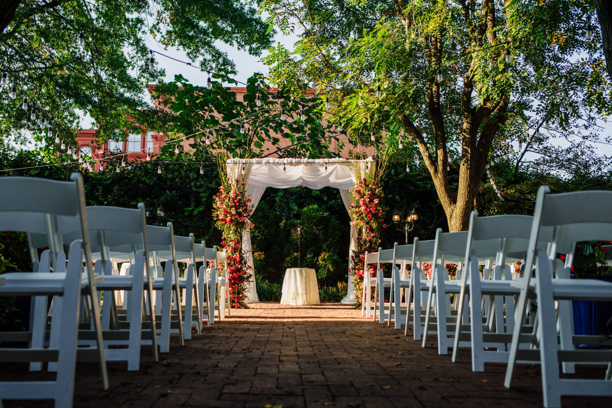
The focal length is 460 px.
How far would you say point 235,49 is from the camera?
1115cm

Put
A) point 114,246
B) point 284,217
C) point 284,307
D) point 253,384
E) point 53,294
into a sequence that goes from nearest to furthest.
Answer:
point 53,294 < point 253,384 < point 114,246 < point 284,307 < point 284,217

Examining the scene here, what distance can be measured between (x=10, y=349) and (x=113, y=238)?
1262mm

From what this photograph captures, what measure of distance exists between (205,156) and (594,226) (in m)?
10.8

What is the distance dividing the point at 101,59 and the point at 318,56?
4.37 m

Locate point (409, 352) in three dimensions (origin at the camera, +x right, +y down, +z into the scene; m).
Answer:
(0.64, 0.92, 2.88)

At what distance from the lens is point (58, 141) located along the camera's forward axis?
356 inches

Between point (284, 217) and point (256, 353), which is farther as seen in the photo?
point (284, 217)

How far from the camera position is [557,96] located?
743cm

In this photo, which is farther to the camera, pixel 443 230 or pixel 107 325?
pixel 443 230

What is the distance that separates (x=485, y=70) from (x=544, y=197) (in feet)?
19.3

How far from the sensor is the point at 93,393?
5.67 ft

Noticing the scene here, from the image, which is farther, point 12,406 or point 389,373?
point 389,373

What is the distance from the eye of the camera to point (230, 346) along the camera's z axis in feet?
10.3

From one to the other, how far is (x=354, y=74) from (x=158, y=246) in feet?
20.5

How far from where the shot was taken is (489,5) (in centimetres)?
776

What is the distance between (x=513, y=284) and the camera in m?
2.03

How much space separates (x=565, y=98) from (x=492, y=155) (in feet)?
12.3

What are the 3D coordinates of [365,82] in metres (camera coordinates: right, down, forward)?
(1.14, -2.33, 8.87)

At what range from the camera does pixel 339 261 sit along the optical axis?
10.8 m

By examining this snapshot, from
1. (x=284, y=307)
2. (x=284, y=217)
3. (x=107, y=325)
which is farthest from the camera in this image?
(x=284, y=217)

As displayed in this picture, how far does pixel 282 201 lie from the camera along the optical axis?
36.8 feet

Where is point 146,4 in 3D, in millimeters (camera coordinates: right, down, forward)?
(-3275, -4087, 9523)
